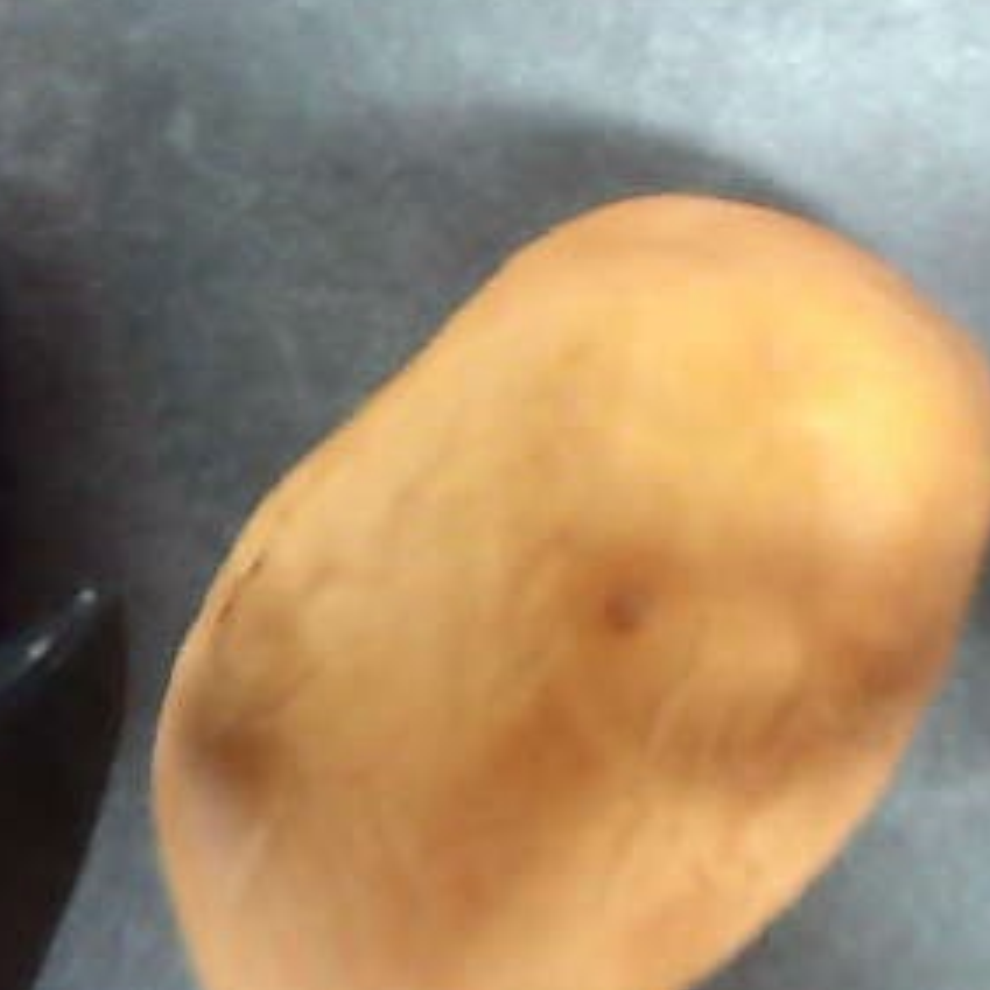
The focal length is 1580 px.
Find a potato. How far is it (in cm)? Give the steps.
Position in the image: (582, 648)
Edge pixels: (343, 425), (800, 898)
Size in the image = √((800 − 343)² + (898 − 425)²) = 658 px
Real size ≈ 5.6 cm
Distance = focal length × real size ÷ size in the image = 1580 × 5.6 ÷ 658 = 13.4 cm
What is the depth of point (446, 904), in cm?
12.6
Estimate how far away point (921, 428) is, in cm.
13.4
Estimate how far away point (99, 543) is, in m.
0.20
